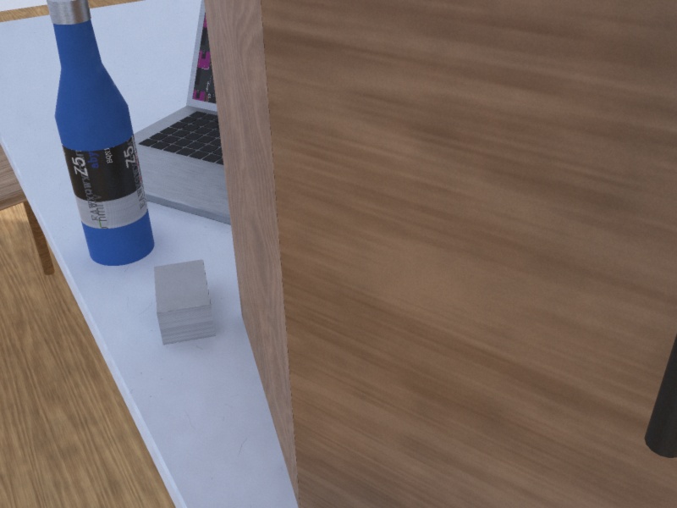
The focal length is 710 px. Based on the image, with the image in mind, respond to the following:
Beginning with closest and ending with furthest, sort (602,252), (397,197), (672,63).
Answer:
(672,63), (602,252), (397,197)

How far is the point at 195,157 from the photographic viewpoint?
2.660 feet

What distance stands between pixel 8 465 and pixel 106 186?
1.048 meters

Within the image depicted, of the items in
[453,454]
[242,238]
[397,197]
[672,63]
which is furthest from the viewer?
[242,238]

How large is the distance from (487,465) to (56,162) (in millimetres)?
696

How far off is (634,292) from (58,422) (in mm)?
1505

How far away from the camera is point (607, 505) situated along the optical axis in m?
0.269

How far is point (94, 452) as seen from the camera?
1.445 m

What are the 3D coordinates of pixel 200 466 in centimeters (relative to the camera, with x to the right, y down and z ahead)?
(-8.8, 13.6, 45.9)

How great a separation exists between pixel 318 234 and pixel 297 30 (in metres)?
0.083

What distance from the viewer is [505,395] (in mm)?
273

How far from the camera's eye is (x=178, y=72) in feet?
3.584

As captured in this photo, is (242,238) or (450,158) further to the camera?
(242,238)

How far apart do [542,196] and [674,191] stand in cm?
3.8

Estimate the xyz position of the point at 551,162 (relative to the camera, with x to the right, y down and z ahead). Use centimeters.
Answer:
(6.5, -2.8, 21.7)

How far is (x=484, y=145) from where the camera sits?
228mm

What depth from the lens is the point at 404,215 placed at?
26.0cm

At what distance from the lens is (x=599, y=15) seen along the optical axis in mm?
189

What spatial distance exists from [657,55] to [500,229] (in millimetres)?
74

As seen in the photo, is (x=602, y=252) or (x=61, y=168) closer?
(x=602, y=252)

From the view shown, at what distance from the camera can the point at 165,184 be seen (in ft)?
2.494

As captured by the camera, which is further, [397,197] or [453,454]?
[453,454]

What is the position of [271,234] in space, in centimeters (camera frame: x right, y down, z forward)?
(-3.2, -0.9, 34.2)
